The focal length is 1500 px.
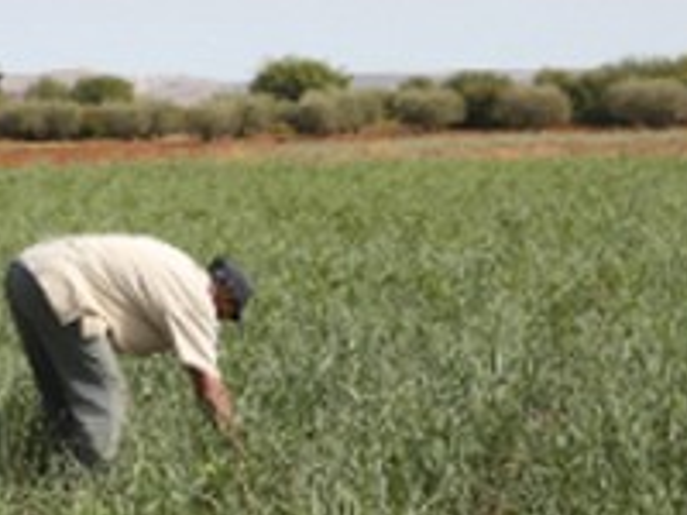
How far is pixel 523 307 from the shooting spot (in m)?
10.5

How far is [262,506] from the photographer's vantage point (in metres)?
5.12

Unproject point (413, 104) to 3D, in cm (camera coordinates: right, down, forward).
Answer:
(292, -651, 6535)

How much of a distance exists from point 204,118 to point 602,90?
17425mm

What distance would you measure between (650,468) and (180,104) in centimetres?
5774

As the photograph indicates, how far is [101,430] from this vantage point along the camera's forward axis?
237 inches

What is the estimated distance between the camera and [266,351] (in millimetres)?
8191

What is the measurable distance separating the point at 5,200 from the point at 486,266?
43.4 ft

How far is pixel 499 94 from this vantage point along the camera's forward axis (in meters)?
65.3

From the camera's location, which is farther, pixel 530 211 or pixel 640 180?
pixel 640 180

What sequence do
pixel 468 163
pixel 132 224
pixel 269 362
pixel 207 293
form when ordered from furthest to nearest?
pixel 468 163 → pixel 132 224 → pixel 269 362 → pixel 207 293

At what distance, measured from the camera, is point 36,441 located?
6.58 meters

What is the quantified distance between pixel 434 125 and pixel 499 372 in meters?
58.3

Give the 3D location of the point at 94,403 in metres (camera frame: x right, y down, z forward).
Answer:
(-1.02, 0.60, 6.07)

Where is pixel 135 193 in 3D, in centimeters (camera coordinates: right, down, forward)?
(-353, -108, 2531)

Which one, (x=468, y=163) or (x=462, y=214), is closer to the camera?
(x=462, y=214)

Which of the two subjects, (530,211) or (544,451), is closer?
(544,451)

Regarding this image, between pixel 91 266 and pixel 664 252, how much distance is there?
9.22 m

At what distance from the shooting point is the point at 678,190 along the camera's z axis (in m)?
24.0

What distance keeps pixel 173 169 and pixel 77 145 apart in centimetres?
2122

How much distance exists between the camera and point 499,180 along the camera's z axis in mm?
27289

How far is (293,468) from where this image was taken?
5719 mm

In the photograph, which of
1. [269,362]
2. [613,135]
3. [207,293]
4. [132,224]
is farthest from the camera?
[613,135]
